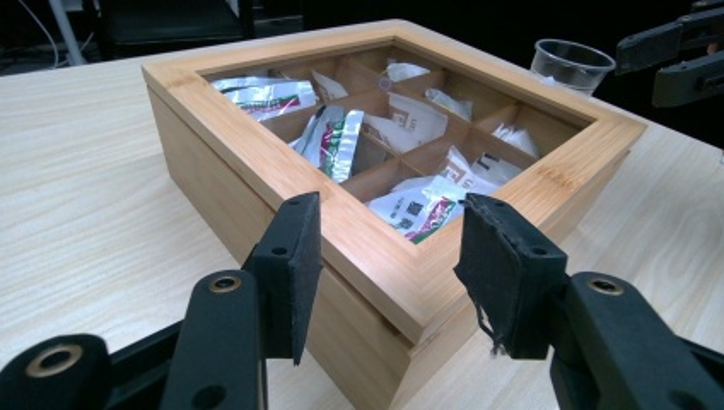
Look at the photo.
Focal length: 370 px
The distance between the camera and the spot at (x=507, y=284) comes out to 7.4 cm.
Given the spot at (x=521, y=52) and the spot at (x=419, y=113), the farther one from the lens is the spot at (x=521, y=52).
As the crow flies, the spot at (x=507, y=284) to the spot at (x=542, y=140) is 23.3 cm.
